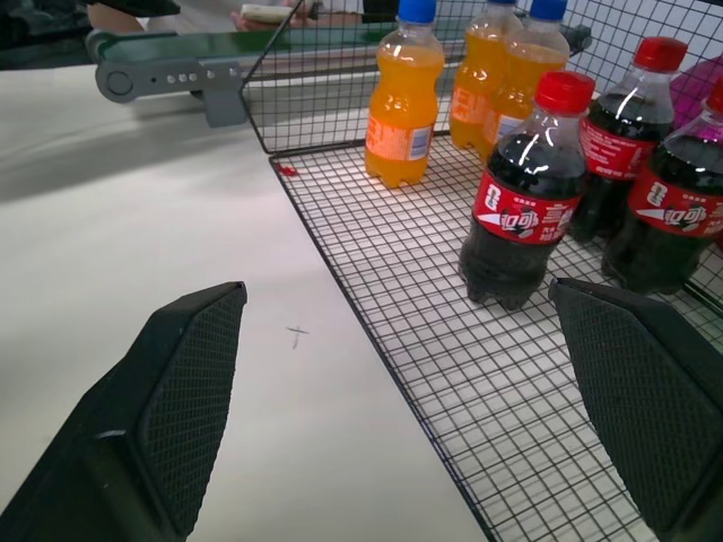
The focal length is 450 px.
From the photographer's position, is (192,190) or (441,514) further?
(192,190)

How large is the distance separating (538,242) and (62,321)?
0.31 meters

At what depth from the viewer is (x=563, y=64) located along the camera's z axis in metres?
0.39

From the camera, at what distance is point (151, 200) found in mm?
386

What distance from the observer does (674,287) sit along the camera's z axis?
338mm

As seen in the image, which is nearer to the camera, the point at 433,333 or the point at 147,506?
the point at 147,506

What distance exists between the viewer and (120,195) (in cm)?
38.6

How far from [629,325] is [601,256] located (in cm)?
33.9

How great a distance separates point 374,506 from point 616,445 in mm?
166

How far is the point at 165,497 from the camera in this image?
0.06 metres

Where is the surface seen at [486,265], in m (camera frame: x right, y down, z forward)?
(0.087, -0.004, 0.304)

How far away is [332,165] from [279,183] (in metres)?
0.07

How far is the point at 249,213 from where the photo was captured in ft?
1.25

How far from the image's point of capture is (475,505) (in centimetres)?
22.0

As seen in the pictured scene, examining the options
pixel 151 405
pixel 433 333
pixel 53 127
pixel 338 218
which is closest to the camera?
pixel 151 405

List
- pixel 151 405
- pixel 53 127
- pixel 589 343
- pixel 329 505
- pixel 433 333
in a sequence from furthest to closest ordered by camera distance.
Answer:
pixel 53 127 > pixel 433 333 > pixel 329 505 > pixel 589 343 > pixel 151 405

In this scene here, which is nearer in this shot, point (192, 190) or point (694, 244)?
point (694, 244)

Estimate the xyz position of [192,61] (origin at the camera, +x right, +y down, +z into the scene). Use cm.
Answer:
(-16.7, -21.1, 44.2)

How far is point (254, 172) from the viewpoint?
0.43 metres

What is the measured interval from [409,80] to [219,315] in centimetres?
33.2

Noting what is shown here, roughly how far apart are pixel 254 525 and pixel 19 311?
0.687ft

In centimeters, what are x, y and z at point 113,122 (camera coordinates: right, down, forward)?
(-27.0, -16.4, 48.4)

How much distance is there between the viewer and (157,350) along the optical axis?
6.8 centimetres
